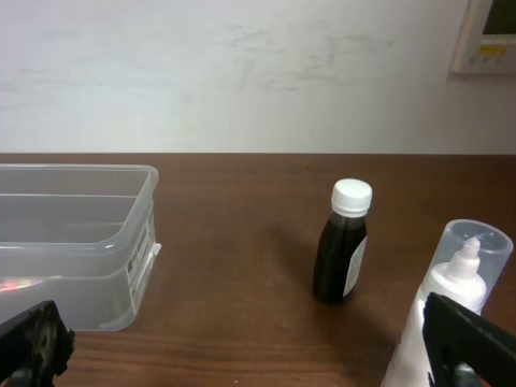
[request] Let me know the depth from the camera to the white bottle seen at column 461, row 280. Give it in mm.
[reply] 171
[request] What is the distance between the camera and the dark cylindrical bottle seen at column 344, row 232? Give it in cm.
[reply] 28.6
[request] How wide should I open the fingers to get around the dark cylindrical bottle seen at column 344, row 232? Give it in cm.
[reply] 3.7
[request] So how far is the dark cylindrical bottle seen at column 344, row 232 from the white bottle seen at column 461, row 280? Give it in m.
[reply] 0.117
